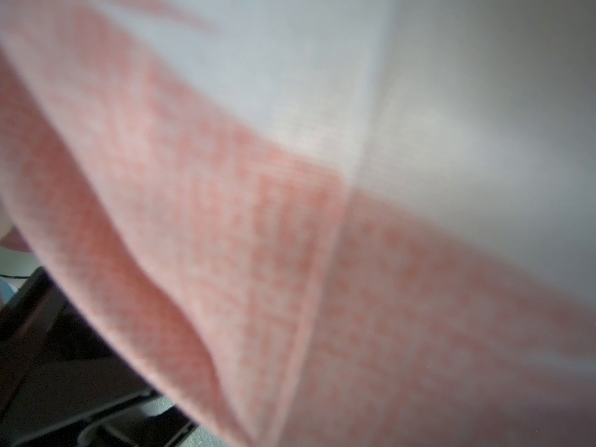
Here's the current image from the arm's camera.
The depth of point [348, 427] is 2.5 inches.
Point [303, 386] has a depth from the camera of 3.5 inches.
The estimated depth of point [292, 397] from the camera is 3.5 inches.
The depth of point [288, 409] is 3.5 inches.
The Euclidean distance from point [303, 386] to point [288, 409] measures 0.4 inches.
